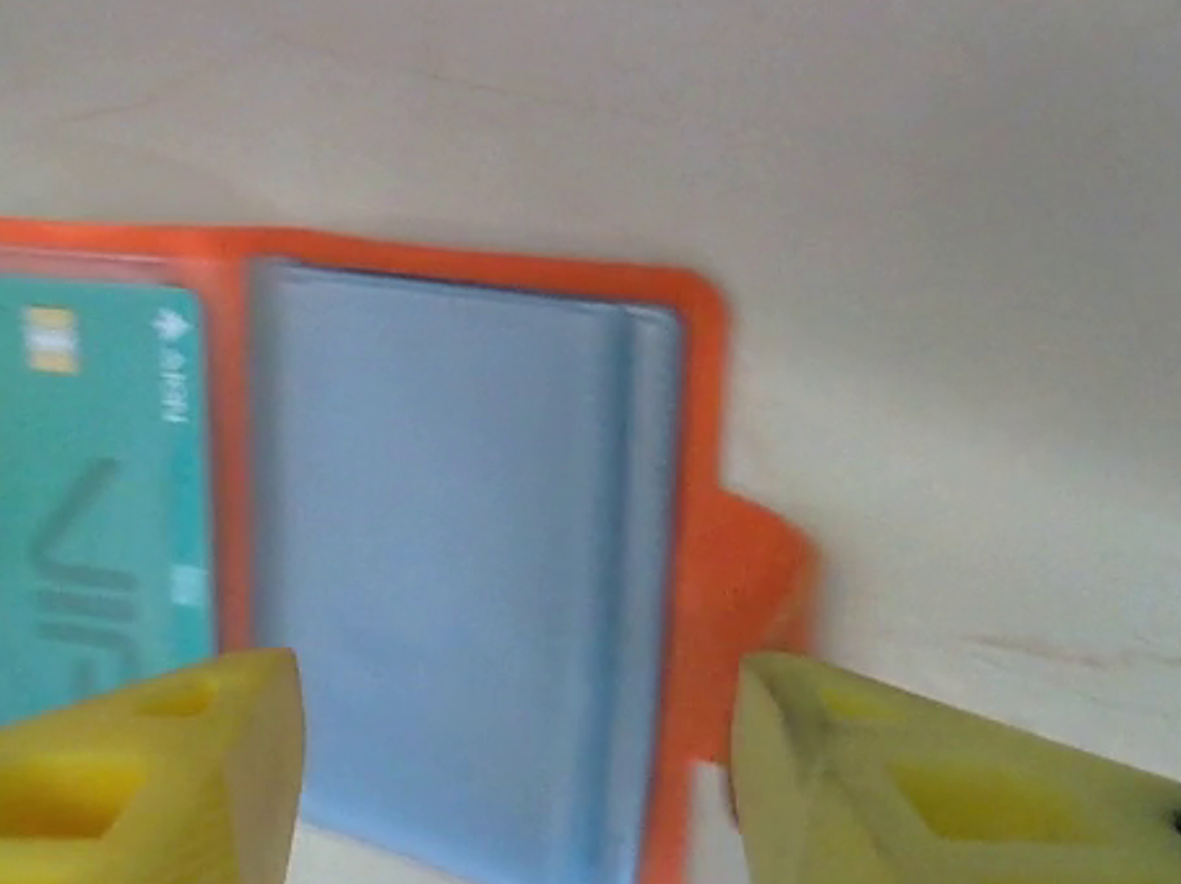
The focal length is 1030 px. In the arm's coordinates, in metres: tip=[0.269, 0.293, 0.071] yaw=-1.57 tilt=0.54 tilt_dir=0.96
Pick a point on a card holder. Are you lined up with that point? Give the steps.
Card holder: pixel (693, 466)
Spot straight below the gripper: (688, 519)
Gap right in the image ~ 0.001 m
Gap up in the image ~ 0.007 m
Image right, in the arm's axes = (cos(yaw), sin(yaw)) = (cos(-1.57), sin(-1.57)) = (0.001, -1.000)
Image up, in the arm's axes = (-sin(yaw), cos(yaw)) = (1.000, 0.001)
Move = gap right * image right + gap up * image up = 0.001 * (0.001, -1.000) + 0.007 * (1.000, 0.001) = (0.007, -0.001) m
Target = tip + move = (0.269, 0.293) + (0.007, -0.001) = (0.276, 0.292) m
Distance to move = sqrt(0.007**2 + (-0.001)**2) = 0.007 m
Lined up (within 0.02 m)? 0.007 < 0.02, so yes
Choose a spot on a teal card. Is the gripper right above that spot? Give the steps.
Teal card: pixel (55, 492)
Spot straight below the gripper: (688, 519)
Gap right in the image ~ -0.119 m
Gap up in the image ~ -0.013 m (measured parallel to the ground, though from here the point appears above the landing spot)
Image right, in the arm's axes = (cos(yaw), sin(yaw)) = (cos(-1.57), sin(-1.57)) = (0.001, -1.000)
Image up, in the arm's axes = (-sin(yaw), cos(yaw)) = (1.000, 0.001)
Move = gap right * image right + gap up * image up = -0.119 * (0.001, -1.000) + (-0.013) * (1.000, 0.001) = (-0.013, 0.119) m
Target = tip + move = (0.269, 0.293) + (-0.013, 0.119) = (0.256, 0.412) m
Distance to move = sqrt((-0.013)**2 + 0.119**2) = 0.120 m
Lined up (within 0.02 m)? 0.120 >= 0.02, so no
